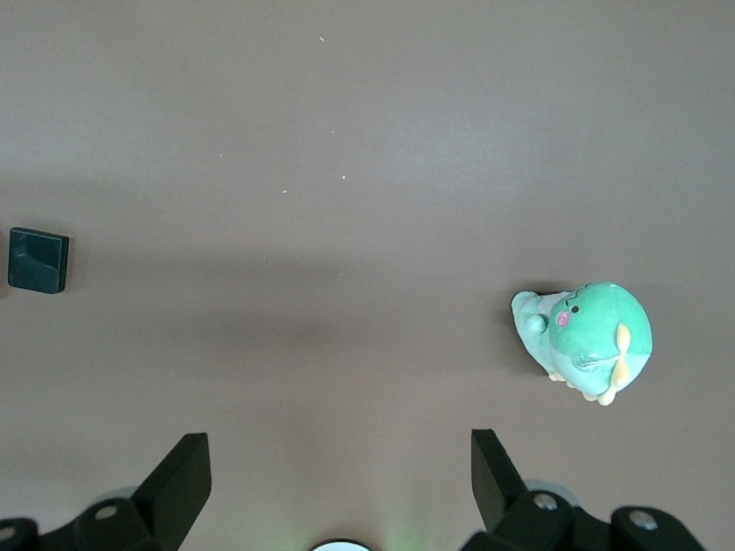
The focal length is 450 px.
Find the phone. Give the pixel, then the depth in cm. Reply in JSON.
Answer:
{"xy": [38, 258], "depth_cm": 61.0}

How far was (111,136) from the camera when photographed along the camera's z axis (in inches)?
23.66

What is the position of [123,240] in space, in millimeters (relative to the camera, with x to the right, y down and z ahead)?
(-350, -52, 626)

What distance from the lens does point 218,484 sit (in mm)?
692

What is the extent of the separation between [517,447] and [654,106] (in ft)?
1.68

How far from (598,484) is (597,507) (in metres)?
0.04

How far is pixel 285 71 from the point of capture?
581 mm

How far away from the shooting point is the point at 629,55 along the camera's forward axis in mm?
566

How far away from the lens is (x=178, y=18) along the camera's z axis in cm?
57.3

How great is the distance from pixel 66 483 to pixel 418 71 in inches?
32.26

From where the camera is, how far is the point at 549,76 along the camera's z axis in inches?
22.55

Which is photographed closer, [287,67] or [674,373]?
[287,67]

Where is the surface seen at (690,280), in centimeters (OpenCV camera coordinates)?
(44.8, 0.5, 61.5)

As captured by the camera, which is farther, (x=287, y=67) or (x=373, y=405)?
(x=373, y=405)

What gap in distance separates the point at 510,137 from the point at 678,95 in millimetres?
221

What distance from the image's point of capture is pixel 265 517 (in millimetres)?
701

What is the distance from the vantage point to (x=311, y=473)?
684 mm

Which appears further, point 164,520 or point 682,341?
point 682,341
